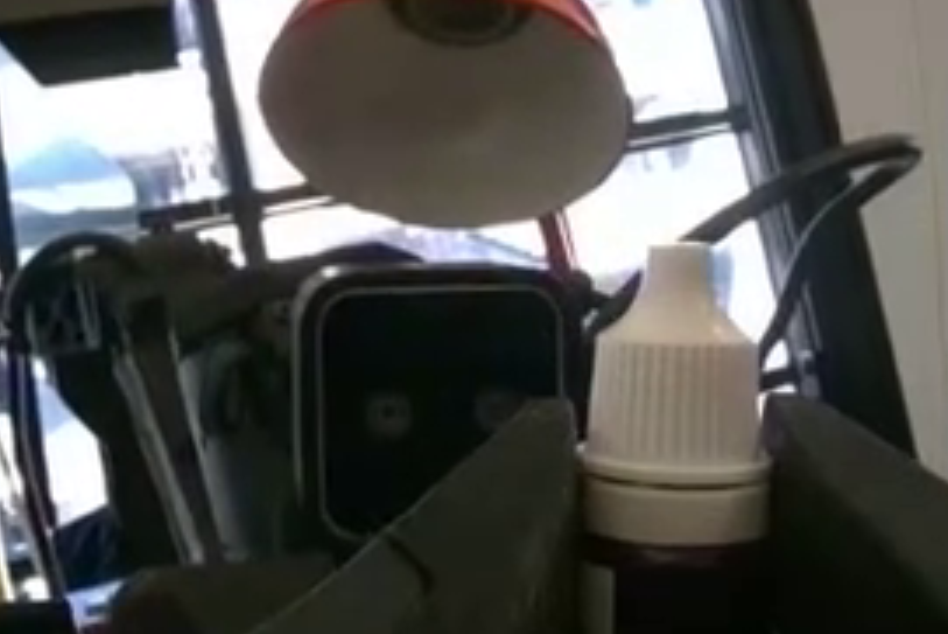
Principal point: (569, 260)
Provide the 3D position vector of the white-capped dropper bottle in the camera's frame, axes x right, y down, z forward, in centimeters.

(0.8, 2.8, 8.8)

